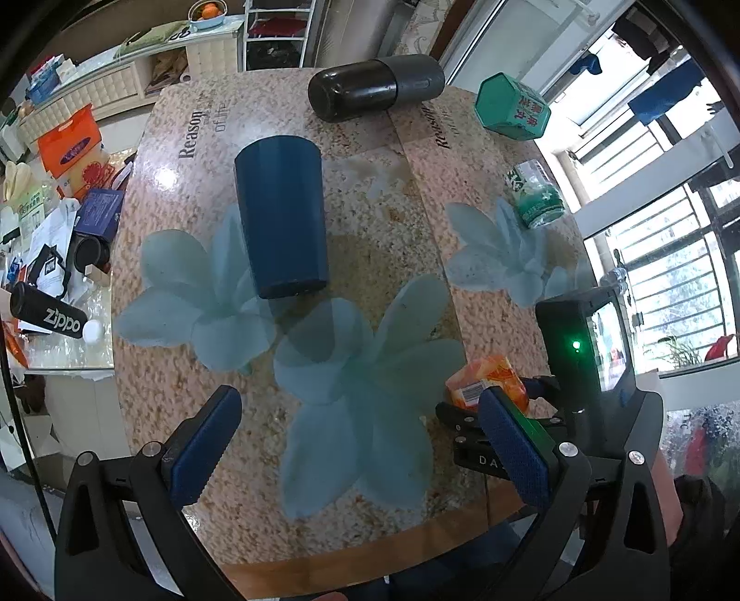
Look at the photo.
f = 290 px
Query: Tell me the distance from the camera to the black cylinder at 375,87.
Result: That's 24.6 cm.
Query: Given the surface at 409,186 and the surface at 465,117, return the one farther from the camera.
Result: The surface at 465,117 is further away.
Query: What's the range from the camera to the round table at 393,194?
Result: Its depth is about 28.0 cm.
